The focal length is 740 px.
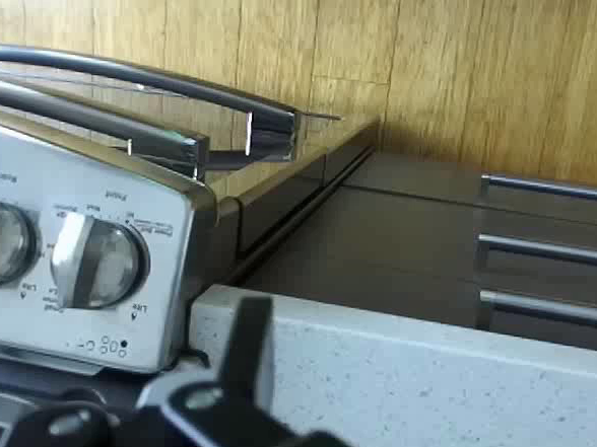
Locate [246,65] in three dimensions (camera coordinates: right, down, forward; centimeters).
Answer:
(-9.7, -29.8, 142.3)

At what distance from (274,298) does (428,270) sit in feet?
0.651

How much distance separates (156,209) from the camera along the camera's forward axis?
17.45 inches

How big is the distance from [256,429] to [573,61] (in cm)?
130.4

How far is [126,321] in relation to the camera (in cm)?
43.6

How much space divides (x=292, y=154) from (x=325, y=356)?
0.390 m

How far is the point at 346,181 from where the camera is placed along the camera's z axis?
103.9cm

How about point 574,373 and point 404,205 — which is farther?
point 404,205

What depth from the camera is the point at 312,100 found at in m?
1.407

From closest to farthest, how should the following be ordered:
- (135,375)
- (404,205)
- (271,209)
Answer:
1. (135,375)
2. (271,209)
3. (404,205)

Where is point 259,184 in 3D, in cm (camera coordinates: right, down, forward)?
(-3.1, -3.1, 60.0)

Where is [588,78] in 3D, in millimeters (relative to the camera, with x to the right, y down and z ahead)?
(503, -252, 1281)

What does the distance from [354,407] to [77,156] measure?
22.5 centimetres

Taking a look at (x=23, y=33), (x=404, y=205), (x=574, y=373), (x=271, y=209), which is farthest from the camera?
(x=23, y=33)

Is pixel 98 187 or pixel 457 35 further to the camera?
pixel 457 35

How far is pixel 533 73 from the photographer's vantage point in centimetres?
130.1

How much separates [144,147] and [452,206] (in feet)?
1.454

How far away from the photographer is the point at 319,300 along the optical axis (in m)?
0.525

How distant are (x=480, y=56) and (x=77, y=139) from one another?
0.987 metres

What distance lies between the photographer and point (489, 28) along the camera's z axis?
4.271 ft

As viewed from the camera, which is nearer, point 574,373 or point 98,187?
point 574,373

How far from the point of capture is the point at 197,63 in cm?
144.5

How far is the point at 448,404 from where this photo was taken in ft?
1.405
